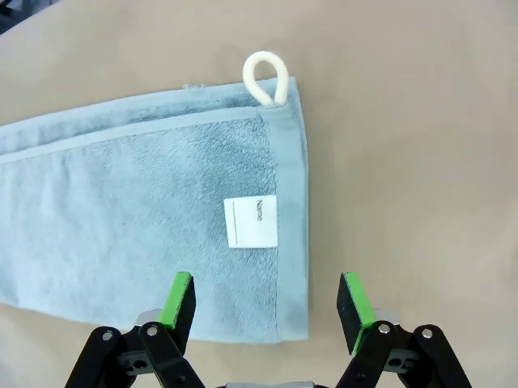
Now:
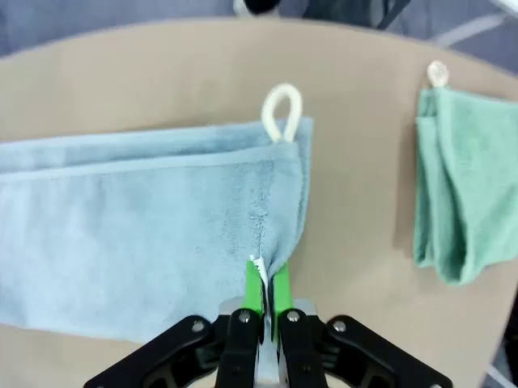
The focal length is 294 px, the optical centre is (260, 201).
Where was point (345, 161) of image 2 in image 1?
[483, 104]
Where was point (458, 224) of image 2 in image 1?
out of view
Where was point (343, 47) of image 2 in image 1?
out of view
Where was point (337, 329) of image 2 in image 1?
on the gripper
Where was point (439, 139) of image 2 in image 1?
out of view
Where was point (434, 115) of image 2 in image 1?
out of view
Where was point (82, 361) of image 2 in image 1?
hidden
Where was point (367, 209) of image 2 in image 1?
[503, 162]
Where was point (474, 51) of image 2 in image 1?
out of view
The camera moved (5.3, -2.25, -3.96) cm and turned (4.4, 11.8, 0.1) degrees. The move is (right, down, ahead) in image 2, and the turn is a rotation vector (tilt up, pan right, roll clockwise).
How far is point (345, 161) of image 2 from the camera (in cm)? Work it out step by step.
Match in image 1: (483, 104)
Lens distortion: too large to triangulate
Estimated depth ≈ 22.9 cm
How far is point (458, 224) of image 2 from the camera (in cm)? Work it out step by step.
Match in image 1: out of view, so can't triangulate
Estimated depth ≈ 21.9 cm
